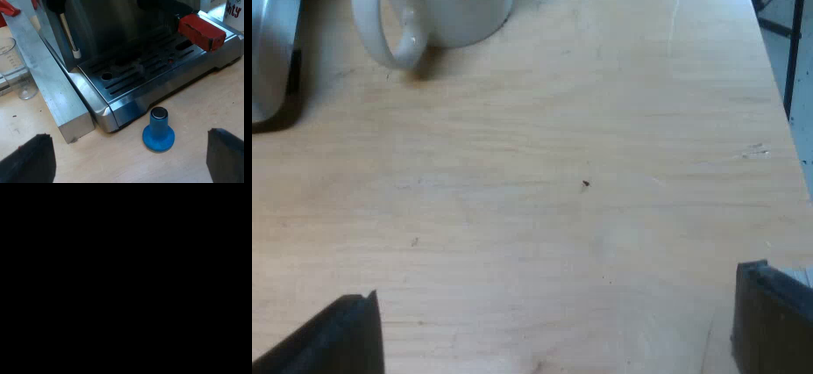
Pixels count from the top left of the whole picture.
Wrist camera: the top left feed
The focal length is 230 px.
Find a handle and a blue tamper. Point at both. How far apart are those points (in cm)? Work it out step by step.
Handle: at (201, 31), depth ≈ 22.4 cm
Blue tamper: at (158, 129), depth ≈ 33.0 cm
Difference across the image ≈ 11.3 cm
Depth difference = 33.0 - 22.4 = 10.6 cm
Total distance = √(difference across the image² + depth difference²) = √(11.3² + 10.6²) = 15.5 cm
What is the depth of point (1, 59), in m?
0.378
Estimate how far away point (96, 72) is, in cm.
40.6
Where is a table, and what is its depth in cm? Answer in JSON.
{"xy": [114, 160], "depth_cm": 35.6}
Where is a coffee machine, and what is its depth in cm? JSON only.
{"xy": [126, 22], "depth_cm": 42.4}
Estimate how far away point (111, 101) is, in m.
0.359
